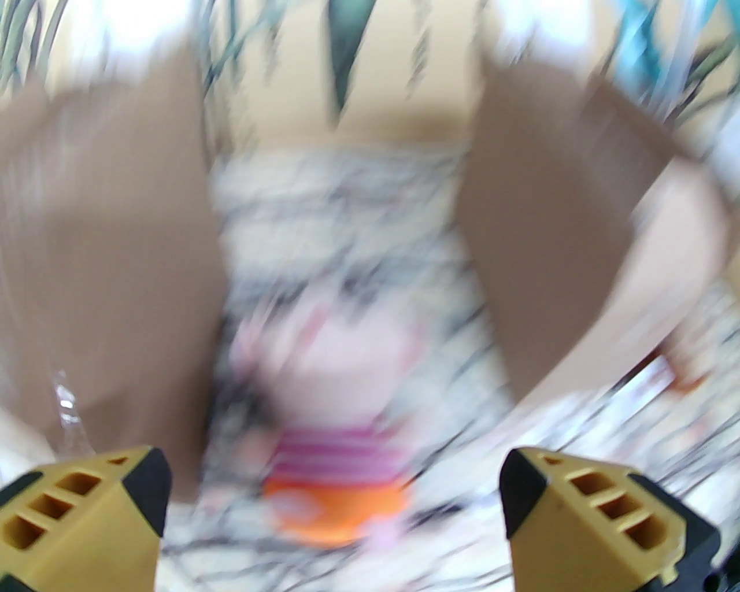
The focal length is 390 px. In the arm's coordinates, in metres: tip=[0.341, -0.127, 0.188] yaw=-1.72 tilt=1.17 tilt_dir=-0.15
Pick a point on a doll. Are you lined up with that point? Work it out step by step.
Doll: pixel (340, 404)
Spot straight below the gripper: (316, 509)
Offset right in the picture ≈ 0.014 m
Offset up in the picture ≈ 0.057 m
Picture right, in the arm's axes = (cos(yaw), sin(yaw)) = (cos(-1.72), sin(-1.72)) = (-0.149, -0.989)
Picture up, in the arm's axes = (-sin(yaw), cos(yaw)) = (0.989, -0.149)
Move = offset right × picture right + offset up × picture up = 0.014 × (-0.149, -0.989) + 0.057 × (0.989, -0.149) = (0.054, -0.022) m
New position = tip + move = (0.341, -0.127) + (0.054, -0.022) = (0.395, -0.149) m
Length of the move = √(0.054² + (-0.022)²) = 0.058 m
Lined up (within 0.02 m)? 0.058 ≥ 0.02, so no
